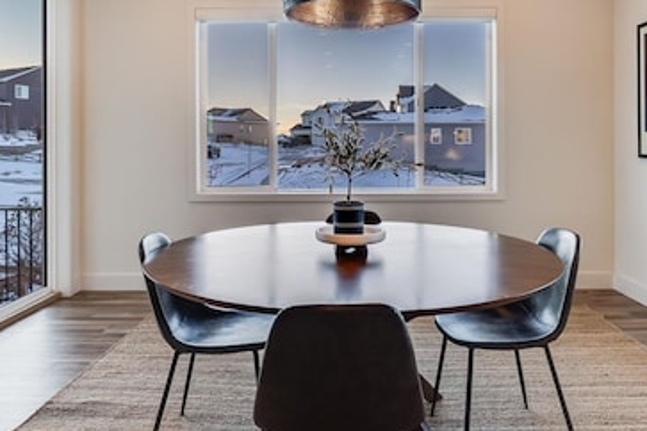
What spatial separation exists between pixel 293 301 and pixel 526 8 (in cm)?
349

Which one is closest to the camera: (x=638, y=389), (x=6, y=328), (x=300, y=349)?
(x=300, y=349)

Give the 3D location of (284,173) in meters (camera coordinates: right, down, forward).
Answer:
(-0.31, -0.35, 4.33)

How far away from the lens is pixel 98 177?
4294 millimetres

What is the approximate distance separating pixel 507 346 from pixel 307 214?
251 cm

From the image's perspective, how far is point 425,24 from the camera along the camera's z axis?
4.07 metres

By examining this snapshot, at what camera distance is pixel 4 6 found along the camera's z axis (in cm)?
354

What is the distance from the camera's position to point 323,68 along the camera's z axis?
4.22 m

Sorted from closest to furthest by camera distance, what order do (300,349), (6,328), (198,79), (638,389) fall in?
(300,349), (638,389), (6,328), (198,79)

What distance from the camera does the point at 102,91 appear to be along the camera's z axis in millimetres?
4213

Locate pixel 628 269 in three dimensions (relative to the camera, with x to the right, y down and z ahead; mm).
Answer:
(2288, 397, 3966)

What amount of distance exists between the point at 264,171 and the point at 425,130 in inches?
52.2

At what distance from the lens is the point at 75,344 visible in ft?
10.7

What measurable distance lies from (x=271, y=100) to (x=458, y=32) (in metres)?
1.59

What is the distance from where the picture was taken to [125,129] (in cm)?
424

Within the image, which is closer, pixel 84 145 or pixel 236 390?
pixel 236 390

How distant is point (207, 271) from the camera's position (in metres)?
1.78

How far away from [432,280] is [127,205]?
326 cm

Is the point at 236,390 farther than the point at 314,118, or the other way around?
the point at 314,118

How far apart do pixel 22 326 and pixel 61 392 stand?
1.18 metres

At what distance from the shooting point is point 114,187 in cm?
430

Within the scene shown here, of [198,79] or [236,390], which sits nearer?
[236,390]

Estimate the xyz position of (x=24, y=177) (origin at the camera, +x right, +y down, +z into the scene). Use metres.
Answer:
(-2.08, -0.29, 3.87)
